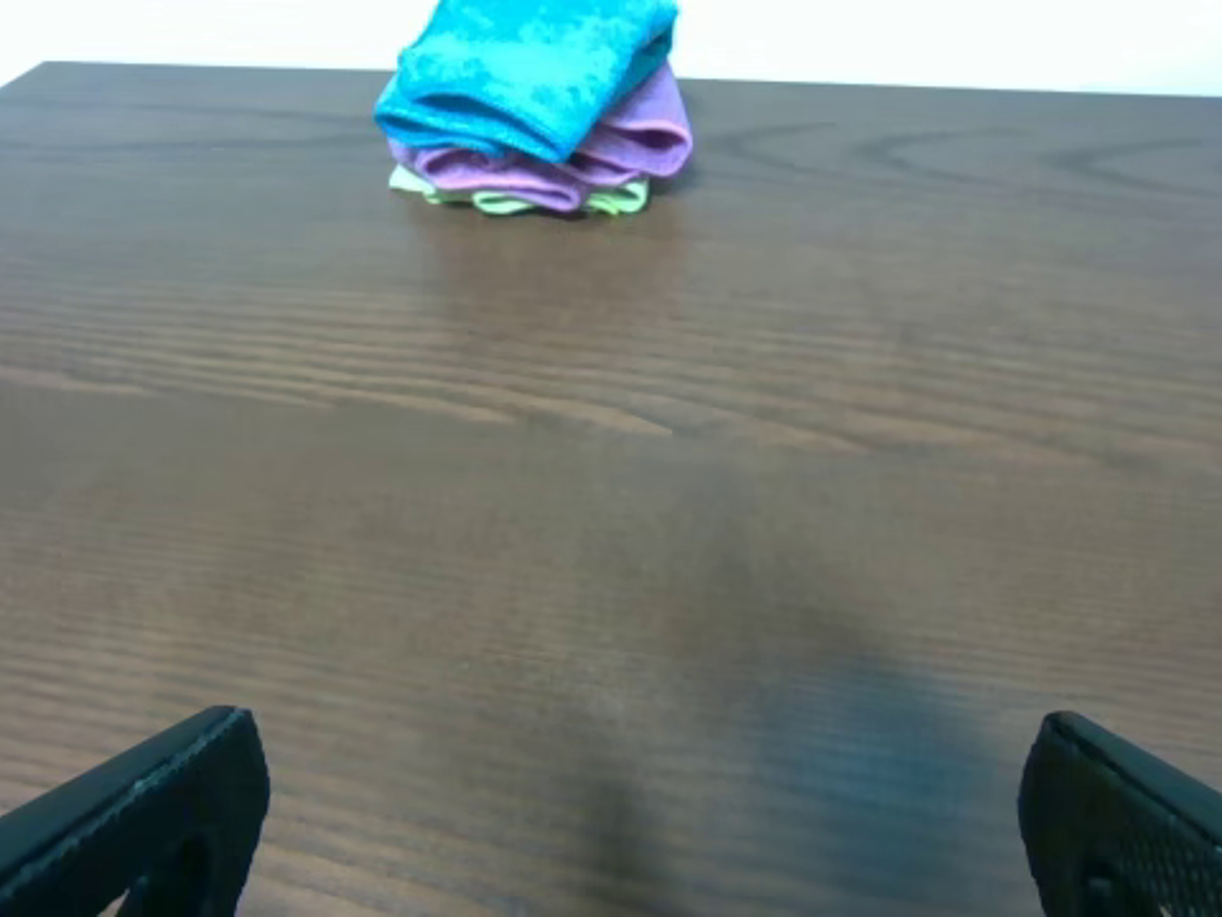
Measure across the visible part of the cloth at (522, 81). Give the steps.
Actual size ≈ 12.5 cm
Edge pixels: (390, 81), (642, 81)
Size in pixels = 642 - 390 = 252 px
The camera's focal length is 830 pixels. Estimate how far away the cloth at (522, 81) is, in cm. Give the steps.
Distance from the camera = focal length * actual size / size in pixels = 830 * 12.5 / 252 = 41.2 cm
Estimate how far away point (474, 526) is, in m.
0.29
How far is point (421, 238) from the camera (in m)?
0.43
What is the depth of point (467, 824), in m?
0.22
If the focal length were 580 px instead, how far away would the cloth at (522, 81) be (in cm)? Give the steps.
Distance from the camera = focal length * actual size / size in pixels = 580 * 12.5 / 252 = 28.8 cm
